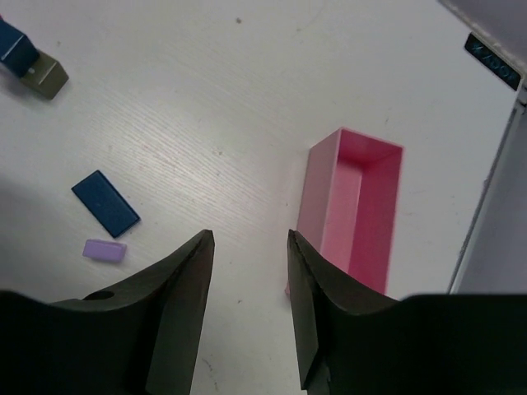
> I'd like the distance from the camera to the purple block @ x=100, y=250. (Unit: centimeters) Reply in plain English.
Along the camera's viewing axis, the purple block @ x=100, y=250 is 27.7 centimeters out.
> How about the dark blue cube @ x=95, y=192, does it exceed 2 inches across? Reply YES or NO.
NO.
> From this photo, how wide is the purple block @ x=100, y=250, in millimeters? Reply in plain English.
A gripper closing on the purple block @ x=100, y=250 needs an opening of about 17 millimeters.
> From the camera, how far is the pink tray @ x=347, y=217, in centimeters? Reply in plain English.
The range from the camera to the pink tray @ x=347, y=217 is 37.4 centimeters.
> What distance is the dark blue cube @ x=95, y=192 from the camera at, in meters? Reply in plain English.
Relative to the camera, the dark blue cube @ x=95, y=192 sits at a depth of 0.295 meters.
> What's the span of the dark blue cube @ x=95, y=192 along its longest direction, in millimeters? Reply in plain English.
Along its longest axis, the dark blue cube @ x=95, y=192 measures 59 millimeters.
